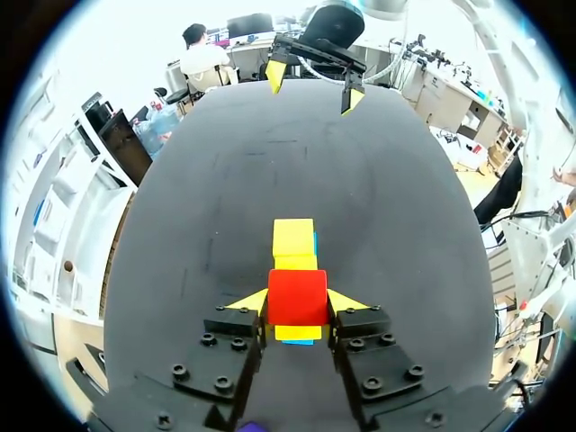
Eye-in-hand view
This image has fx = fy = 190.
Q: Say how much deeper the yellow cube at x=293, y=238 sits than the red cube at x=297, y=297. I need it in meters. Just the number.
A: 0.039
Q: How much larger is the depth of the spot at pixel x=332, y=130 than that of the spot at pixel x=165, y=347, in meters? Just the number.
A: 0.190
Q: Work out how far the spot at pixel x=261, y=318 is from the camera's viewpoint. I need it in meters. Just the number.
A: 0.085
